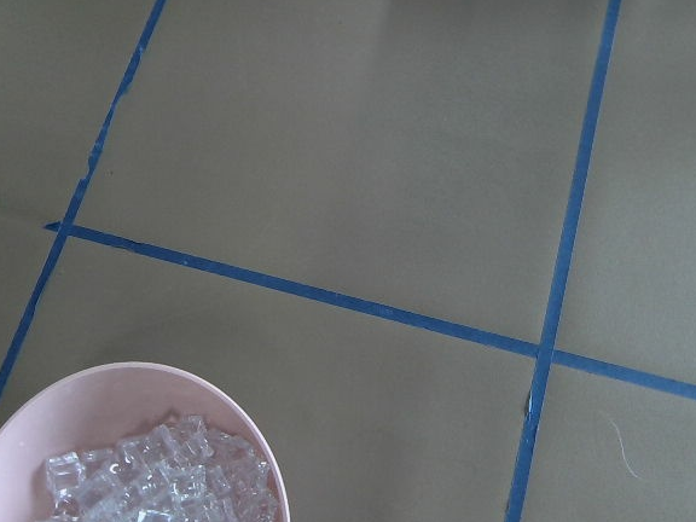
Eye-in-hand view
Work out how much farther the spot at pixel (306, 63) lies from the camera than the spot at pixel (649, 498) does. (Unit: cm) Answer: 10.3 cm
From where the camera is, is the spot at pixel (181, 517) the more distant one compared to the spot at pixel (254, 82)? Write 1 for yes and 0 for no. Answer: 0
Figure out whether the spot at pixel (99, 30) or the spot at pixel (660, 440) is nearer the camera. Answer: the spot at pixel (660, 440)
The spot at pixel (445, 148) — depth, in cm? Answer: 46.2 cm
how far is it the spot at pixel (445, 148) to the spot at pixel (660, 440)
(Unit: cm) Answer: 26.8 cm
